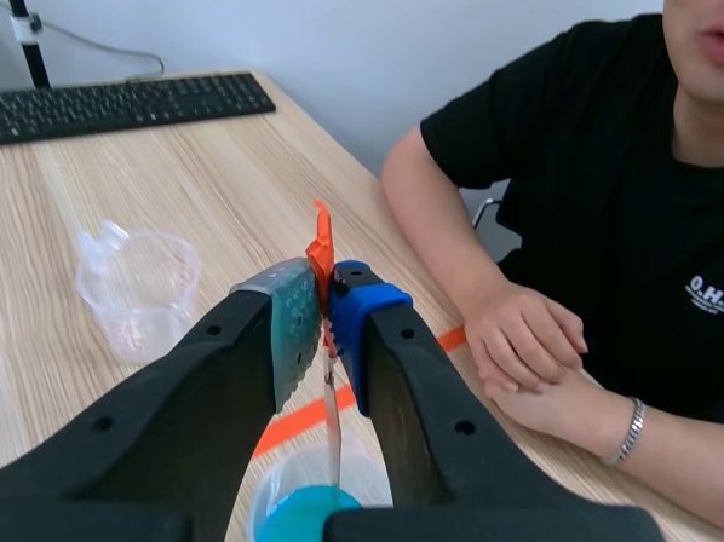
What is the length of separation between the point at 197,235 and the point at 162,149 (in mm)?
187

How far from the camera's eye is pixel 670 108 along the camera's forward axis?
45.8 cm

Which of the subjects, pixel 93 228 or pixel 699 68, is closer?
pixel 699 68

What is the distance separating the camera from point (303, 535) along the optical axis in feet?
1.071

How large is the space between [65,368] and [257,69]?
0.652 m

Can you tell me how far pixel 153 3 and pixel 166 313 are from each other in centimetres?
70.2

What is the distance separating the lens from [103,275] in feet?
1.336

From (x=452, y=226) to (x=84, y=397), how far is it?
0.400 m

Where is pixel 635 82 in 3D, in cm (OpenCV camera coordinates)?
(28.2, -19.4, 47.7)

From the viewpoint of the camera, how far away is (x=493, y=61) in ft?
2.630

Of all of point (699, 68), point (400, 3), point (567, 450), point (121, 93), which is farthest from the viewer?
point (400, 3)

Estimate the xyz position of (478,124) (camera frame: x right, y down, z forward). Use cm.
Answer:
(14.3, -18.0, 57.5)

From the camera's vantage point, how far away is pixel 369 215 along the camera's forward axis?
24.64 inches

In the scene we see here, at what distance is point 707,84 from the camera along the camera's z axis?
14.52 inches

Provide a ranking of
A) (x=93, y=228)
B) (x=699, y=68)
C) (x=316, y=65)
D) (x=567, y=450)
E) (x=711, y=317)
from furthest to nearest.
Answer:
(x=316, y=65), (x=93, y=228), (x=711, y=317), (x=567, y=450), (x=699, y=68)

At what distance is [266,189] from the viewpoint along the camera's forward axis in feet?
2.070

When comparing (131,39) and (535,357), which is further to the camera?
(131,39)

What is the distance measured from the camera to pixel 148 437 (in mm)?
63

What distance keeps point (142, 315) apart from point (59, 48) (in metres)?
0.811

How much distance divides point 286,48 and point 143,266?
0.566m

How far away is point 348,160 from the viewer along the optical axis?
2.337 ft

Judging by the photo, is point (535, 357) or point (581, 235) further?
point (581, 235)

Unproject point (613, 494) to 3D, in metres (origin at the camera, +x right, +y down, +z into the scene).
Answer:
(0.219, 0.195, 0.405)
